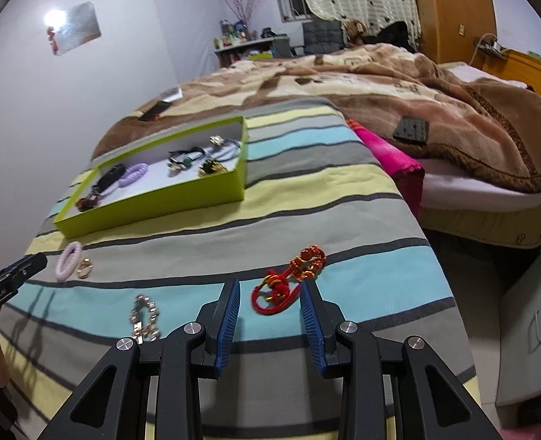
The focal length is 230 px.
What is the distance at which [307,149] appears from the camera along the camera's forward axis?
25.1cm

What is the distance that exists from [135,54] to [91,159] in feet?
4.020

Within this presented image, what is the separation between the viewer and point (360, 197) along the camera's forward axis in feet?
0.595

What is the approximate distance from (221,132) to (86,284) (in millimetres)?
258

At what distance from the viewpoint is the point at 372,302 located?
0.392 ft

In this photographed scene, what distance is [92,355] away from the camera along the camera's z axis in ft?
0.370

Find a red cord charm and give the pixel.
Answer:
(288, 284)

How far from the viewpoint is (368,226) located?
16.0 centimetres

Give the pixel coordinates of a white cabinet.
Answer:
(530, 319)

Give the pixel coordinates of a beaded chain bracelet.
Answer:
(144, 318)

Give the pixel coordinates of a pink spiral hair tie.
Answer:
(67, 261)

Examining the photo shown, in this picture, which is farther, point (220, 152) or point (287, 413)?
point (220, 152)

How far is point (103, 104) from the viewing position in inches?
45.74

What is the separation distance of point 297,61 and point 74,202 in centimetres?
126.5

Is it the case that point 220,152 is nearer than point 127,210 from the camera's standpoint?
No

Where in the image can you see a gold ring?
(85, 268)

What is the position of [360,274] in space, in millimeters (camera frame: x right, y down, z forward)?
(57, 34, 134)

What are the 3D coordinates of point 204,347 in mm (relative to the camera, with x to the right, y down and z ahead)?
(-24, 46, 71)

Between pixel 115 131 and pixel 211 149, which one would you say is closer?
pixel 211 149

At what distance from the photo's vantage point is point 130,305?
0.477 ft

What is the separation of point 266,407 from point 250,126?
355 millimetres

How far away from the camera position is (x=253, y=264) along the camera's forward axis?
6.15 inches

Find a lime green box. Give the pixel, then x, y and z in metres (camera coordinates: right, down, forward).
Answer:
[166,208], at (-0.102, -0.012, 0.207)
